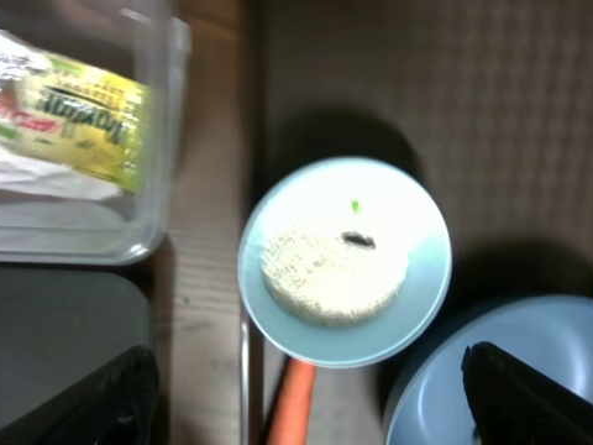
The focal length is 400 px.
Q: For this image, determine the depth of the spot at pixel <180, 77>. Use a full sentence.
A: The depth of the spot at pixel <180, 77> is 0.238 m.
Q: Work out how far the spot at pixel <425, 246> is from the camera's viewpoint. Use a full sentence.
A: The spot at pixel <425, 246> has a depth from the camera of 0.238 m.
Q: The spot at pixel <206, 87> from the spot at pixel <559, 21>, distance? Use a full sentence.
A: The real-world distance between the spot at pixel <206, 87> and the spot at pixel <559, 21> is approximately 0.230 m.
